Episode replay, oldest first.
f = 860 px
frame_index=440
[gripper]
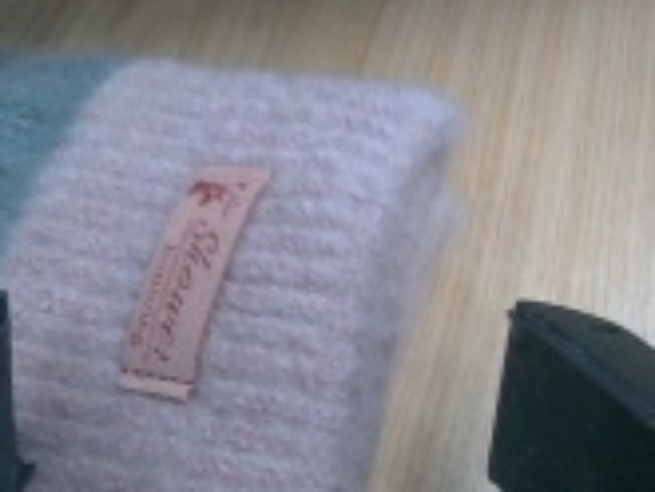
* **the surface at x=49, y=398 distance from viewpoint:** 9.7 cm.
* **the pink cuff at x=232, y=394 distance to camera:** 9.4 cm.
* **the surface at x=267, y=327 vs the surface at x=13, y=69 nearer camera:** The surface at x=267, y=327.
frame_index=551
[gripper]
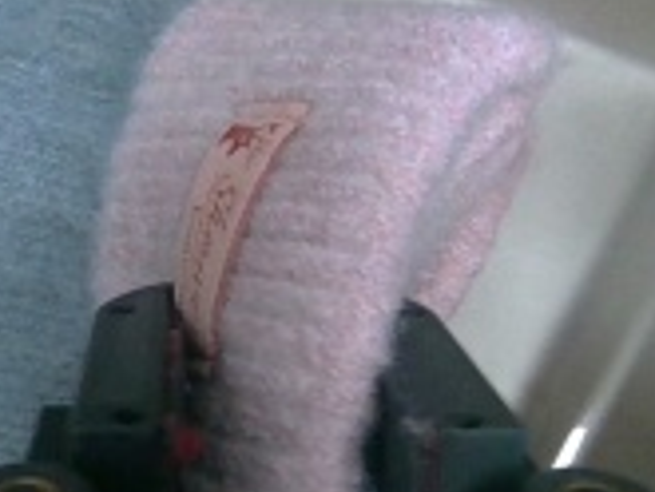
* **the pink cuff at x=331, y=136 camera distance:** 9.6 cm.
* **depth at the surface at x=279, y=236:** 9.2 cm.
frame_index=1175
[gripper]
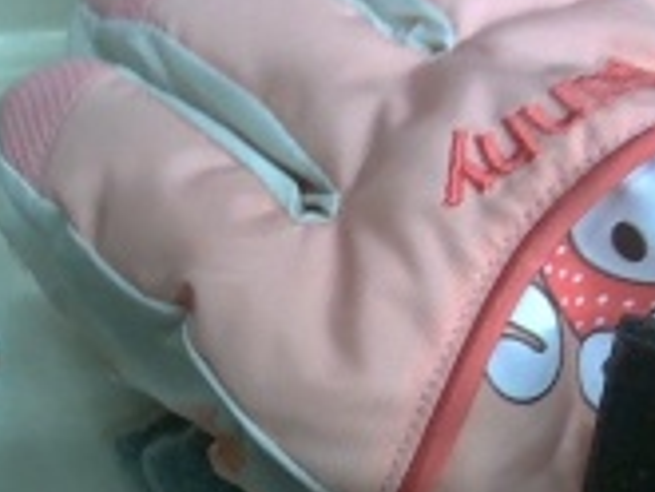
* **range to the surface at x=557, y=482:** 9.0 cm.
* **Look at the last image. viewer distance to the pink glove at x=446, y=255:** 9.8 cm.
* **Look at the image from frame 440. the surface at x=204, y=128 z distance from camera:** 12.2 cm.
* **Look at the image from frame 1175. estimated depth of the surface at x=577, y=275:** 9.6 cm.
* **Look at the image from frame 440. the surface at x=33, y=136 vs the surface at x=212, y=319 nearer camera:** The surface at x=212, y=319.
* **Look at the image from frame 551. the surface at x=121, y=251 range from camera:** 10.5 cm.
